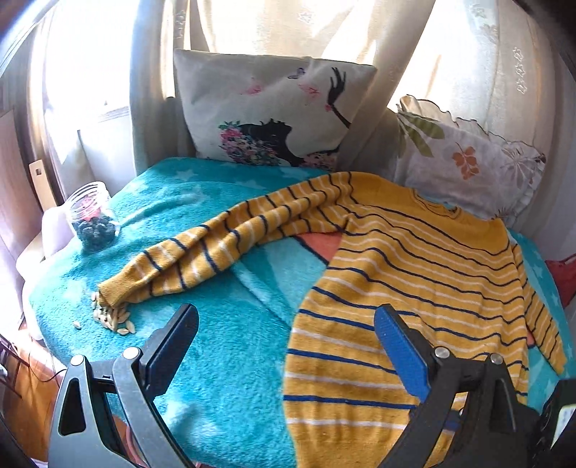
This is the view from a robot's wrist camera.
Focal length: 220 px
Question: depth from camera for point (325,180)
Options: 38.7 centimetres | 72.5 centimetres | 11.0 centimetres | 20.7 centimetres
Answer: 38.7 centimetres

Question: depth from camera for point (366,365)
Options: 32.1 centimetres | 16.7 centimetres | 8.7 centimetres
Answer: 16.7 centimetres

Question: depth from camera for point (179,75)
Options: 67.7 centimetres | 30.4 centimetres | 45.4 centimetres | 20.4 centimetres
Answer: 30.4 centimetres

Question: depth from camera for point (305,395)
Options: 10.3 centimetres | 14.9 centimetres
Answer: 14.9 centimetres

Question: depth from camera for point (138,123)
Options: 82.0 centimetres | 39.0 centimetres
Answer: 39.0 centimetres

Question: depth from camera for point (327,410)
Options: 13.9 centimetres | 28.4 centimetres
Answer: 13.9 centimetres

